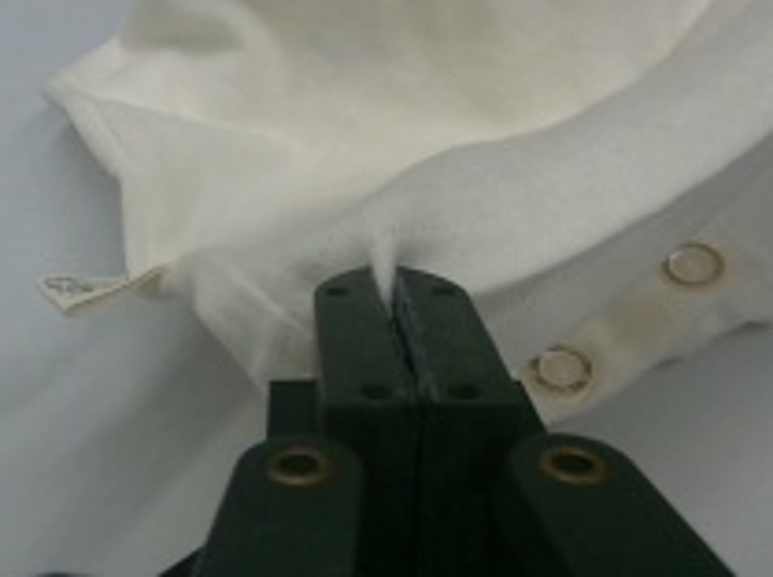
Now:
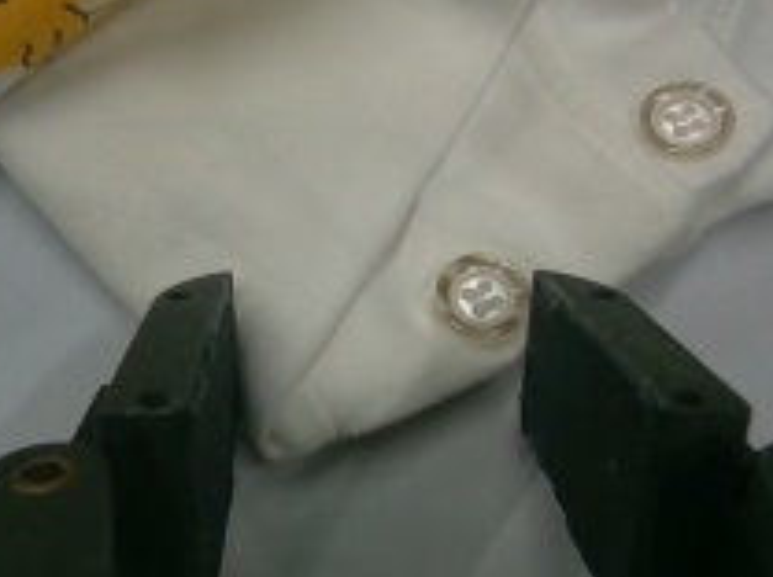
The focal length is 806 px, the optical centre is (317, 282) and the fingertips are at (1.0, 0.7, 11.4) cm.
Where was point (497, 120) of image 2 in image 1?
[566, 263]
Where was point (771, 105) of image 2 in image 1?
[752, 259]
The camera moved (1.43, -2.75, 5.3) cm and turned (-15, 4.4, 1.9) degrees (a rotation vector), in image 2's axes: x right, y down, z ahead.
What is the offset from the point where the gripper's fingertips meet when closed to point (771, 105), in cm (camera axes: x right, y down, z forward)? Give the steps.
Same point in image 1: (752, 259)
Lens distortion: small
With the camera's turn undone = (752, 259) rotated by (15, -4.4, -1.9) degrees = (688, 32)
Disparity in x = 688 - 771 = -83 px
Pixels from centre = 688 - 317 = 371 px
Depth = (focal length * move right - pixels from centre * move ahead) / disparity = (806 * 1.43 - 371 * 5.3) / (-83) = (1152.58 - 1966.3) / (-83) = -813.72 / (-83) = 9.8 cm
Right of the camera = (x - centre x) * depth / focal length = (771 - 317) * 9.8 / 806 = 5.5 cm
Down from the camera = (y - centre y) * depth / focal length = (105 - 282) * 9.8 / 806 = -2.2 cm
Offset = (right, down, depth) - fingertips = (5.5, -2.2, 9.8) - (1.0, 0.7, 11.4) = (4.5, -2.9, -1.6) cm
Is that point where the fingertips would close? no
